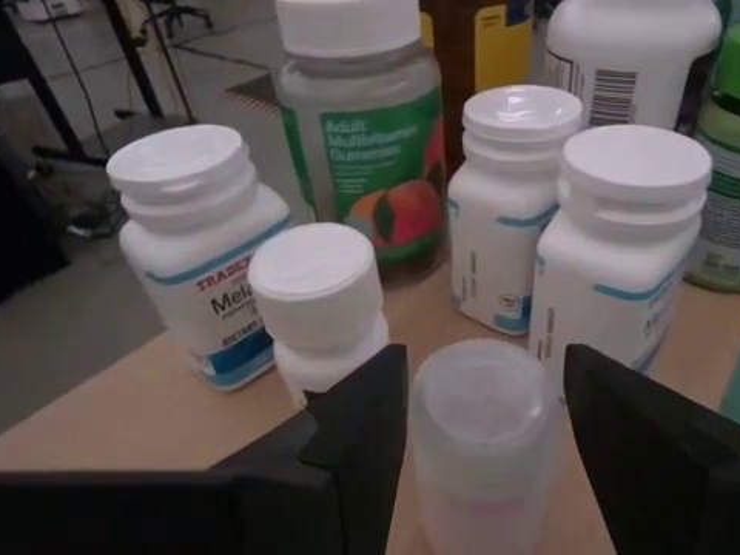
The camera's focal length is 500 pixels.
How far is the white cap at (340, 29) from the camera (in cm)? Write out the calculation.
Real size ≈ 4.7 cm
Opposite edges: (279, 29), (420, 29)
Size in pixels = 420 - 279 = 141 px
Distance = focal length × real size / size in pixels = 500 × 4.7 / 141 = 16.7 cm
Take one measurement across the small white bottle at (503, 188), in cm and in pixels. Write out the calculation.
Real size ≈ 8.6 cm
Opposite edges: (471, 316), (530, 84)
Size in pixels = √((530 - 471)² + (316 - 84)²) = 239 px
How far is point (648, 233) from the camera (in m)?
0.131
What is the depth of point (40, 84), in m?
2.250
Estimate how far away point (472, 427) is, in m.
0.097
